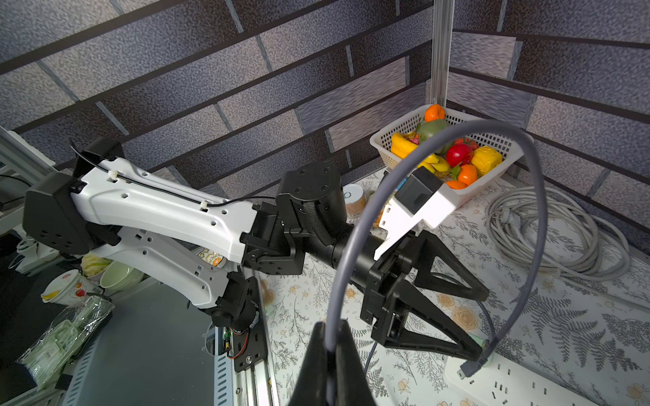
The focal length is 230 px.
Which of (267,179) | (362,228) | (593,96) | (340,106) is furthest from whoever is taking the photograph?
(267,179)

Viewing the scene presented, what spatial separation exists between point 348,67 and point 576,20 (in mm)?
443

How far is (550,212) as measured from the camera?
50.7cm

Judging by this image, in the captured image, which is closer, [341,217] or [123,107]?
[341,217]

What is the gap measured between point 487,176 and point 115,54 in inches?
31.50

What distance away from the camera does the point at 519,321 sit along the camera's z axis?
40.8 centimetres

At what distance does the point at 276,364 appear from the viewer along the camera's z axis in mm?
466

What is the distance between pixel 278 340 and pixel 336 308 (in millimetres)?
499

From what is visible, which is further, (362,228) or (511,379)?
(511,379)

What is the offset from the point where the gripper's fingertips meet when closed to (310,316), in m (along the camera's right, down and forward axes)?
(-0.039, 0.184, 0.417)

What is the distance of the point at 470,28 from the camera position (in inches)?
22.81

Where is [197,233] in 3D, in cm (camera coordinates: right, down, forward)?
(-15.6, 3.2, 27.1)

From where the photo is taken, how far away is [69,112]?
0.47 metres

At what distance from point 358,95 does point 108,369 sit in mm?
926

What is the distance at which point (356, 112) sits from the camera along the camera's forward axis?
698 millimetres

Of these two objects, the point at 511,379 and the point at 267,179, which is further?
the point at 267,179

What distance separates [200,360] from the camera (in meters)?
0.51

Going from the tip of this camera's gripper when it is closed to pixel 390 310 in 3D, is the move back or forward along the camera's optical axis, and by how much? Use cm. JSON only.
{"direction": "forward", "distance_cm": 11.1}

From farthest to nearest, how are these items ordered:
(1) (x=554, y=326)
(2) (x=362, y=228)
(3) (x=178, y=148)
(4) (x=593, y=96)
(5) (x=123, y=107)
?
(3) (x=178, y=148) → (5) (x=123, y=107) → (4) (x=593, y=96) → (1) (x=554, y=326) → (2) (x=362, y=228)

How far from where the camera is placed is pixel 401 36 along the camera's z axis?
62.3 centimetres

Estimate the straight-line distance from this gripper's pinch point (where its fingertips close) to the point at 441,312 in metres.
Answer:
0.14

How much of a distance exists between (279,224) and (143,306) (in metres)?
0.64

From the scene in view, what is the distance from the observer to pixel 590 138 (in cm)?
45.2

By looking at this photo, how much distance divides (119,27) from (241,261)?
48.9cm

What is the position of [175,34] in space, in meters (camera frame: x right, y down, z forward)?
(-0.307, -0.320, 0.457)

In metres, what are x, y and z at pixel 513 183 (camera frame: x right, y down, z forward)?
(0.503, -0.055, 0.618)

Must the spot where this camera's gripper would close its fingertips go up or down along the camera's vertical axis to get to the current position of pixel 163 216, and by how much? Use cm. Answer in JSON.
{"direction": "up", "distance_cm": 3.8}
